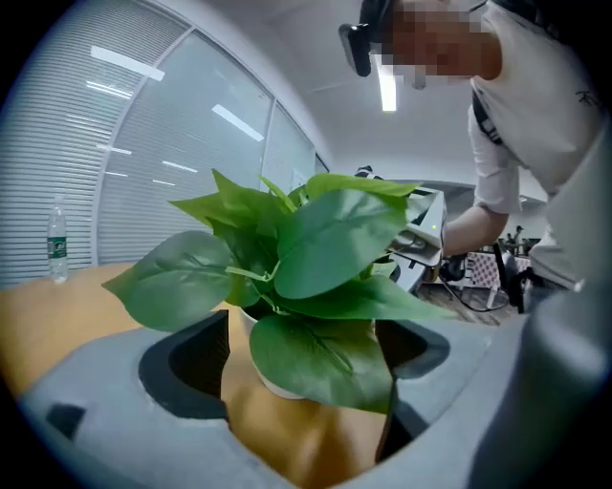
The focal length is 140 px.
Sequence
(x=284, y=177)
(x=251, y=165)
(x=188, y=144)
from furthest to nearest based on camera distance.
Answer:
(x=284, y=177) > (x=251, y=165) > (x=188, y=144)

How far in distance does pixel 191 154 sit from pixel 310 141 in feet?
6.117

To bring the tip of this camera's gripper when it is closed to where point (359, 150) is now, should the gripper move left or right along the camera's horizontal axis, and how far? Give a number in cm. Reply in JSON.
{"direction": "right", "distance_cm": 114.2}

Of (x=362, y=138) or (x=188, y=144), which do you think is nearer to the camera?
(x=188, y=144)

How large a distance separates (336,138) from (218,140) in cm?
286.3

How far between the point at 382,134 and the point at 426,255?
126.07 inches

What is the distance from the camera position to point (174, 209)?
24.60 inches

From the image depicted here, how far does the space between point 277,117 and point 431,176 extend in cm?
281.7

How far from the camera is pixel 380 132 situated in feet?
7.206

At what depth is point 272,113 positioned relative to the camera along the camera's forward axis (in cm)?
119.8

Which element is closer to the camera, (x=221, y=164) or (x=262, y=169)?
(x=221, y=164)

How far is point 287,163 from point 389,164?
2.170 meters

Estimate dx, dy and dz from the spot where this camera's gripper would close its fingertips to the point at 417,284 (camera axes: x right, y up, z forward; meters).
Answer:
(0.127, 0.001, 0.038)

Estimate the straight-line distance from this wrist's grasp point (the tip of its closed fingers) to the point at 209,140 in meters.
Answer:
1.155

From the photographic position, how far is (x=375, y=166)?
2.685 m

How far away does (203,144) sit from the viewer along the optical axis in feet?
2.298

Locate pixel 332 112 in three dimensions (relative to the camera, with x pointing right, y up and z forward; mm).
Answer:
(495, 2522, 2218)

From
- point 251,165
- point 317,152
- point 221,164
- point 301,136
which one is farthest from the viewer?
point 317,152

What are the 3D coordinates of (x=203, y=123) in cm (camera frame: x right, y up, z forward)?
(-67.1, 76.9, 65.5)

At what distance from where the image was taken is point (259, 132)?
1.107 m

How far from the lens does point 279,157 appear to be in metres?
1.419

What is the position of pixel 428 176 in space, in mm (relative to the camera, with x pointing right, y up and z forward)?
(2314, 1249, 2113)

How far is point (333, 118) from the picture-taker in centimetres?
237.1

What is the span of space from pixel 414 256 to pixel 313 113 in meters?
2.972

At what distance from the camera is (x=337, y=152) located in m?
2.918

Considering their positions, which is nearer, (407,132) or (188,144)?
(188,144)
